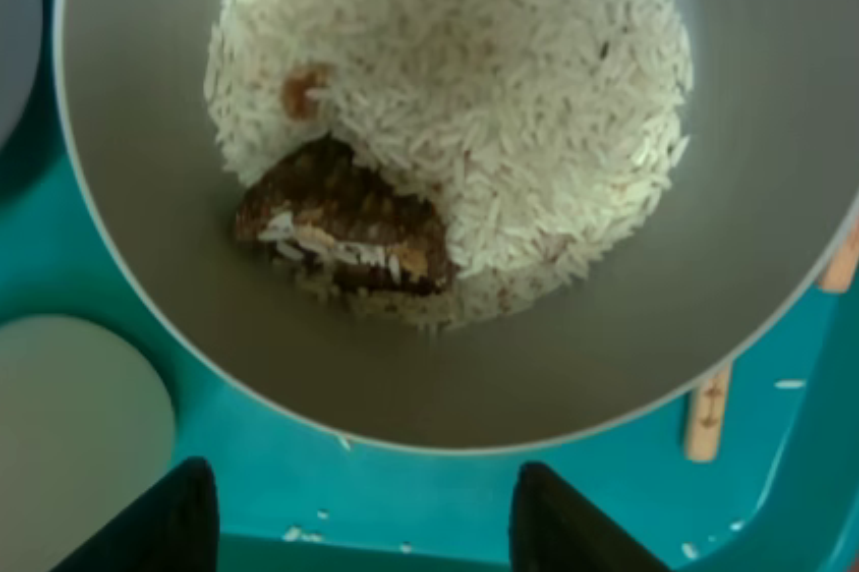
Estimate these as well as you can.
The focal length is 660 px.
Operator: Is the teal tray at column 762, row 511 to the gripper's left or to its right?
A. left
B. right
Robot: B
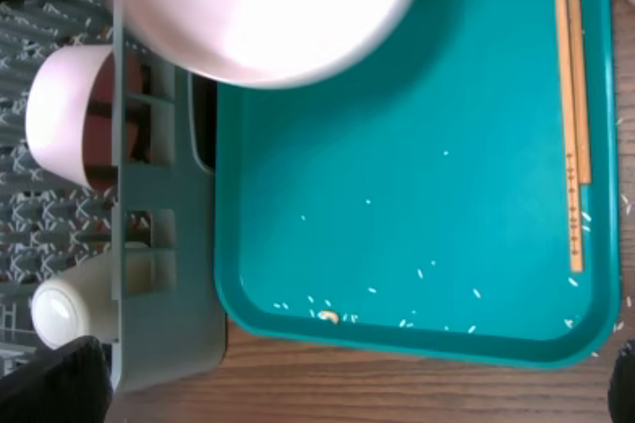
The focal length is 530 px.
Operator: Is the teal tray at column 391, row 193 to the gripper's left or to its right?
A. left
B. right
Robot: B
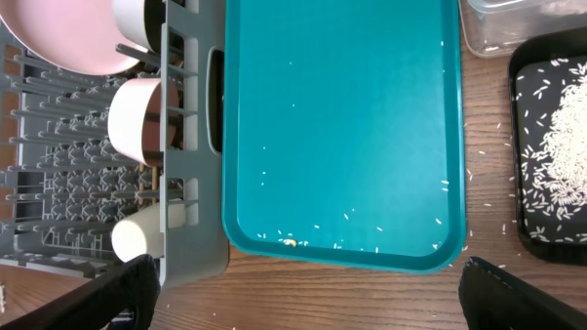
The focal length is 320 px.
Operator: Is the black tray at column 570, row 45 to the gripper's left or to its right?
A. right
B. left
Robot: A
